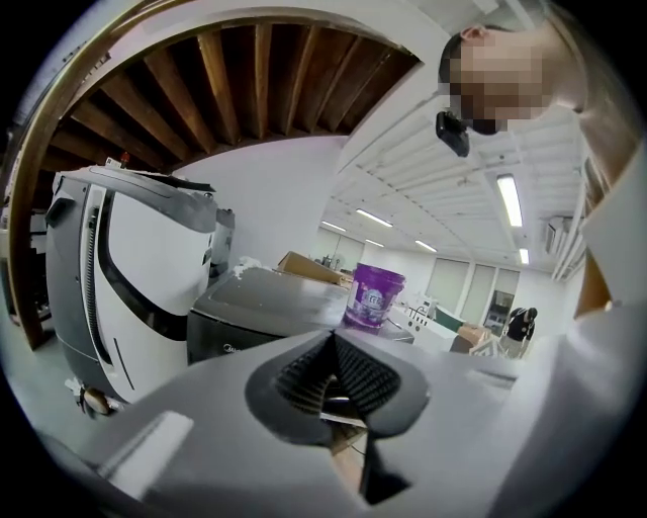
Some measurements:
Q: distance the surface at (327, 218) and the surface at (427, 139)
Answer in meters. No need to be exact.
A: Estimated: 4.57 m.
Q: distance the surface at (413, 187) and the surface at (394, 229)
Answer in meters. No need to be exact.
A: Estimated: 2.45 m.
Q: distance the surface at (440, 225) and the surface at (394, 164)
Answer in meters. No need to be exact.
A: Estimated: 2.18 m.
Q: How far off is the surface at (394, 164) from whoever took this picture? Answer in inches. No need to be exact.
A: 77 in from the camera.
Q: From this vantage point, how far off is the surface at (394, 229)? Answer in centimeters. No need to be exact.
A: Roughly 464 cm.
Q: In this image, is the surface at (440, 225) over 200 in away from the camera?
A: No
